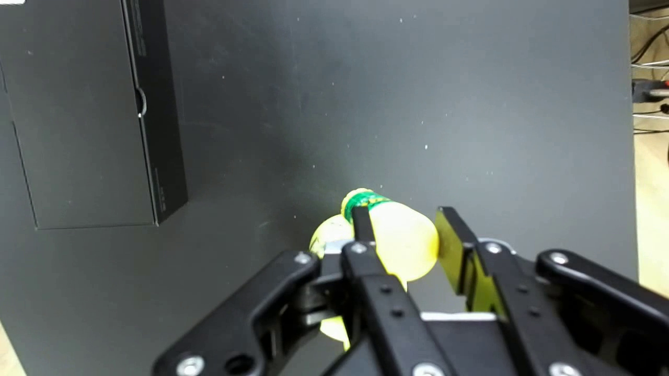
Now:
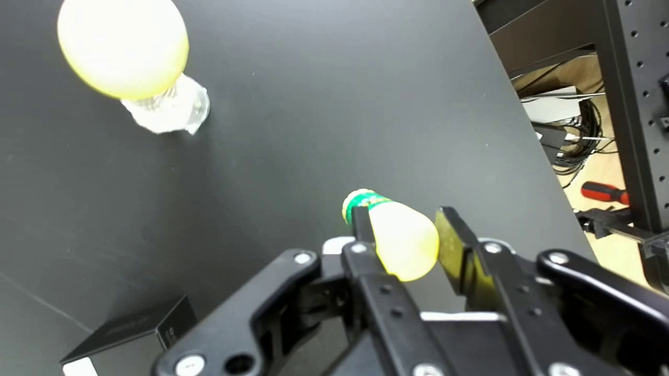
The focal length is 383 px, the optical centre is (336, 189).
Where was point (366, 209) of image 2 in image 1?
moved
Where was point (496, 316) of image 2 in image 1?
on the gripper
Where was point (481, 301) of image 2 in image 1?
on the gripper
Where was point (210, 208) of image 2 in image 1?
out of view
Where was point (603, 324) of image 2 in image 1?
on the gripper
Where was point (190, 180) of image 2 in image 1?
out of view
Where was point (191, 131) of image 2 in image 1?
out of view
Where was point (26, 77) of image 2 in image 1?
out of view
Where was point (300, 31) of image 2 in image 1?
out of view
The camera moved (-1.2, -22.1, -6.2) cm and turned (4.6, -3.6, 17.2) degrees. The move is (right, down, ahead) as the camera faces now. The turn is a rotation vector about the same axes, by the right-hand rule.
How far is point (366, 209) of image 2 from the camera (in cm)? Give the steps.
In image 1: it moved, so can't triangulate
Depth ≈ 16.1 cm
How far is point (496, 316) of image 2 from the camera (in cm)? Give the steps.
In image 1: it moves with the camera, so can't triangulate
Depth ≈ 9.7 cm
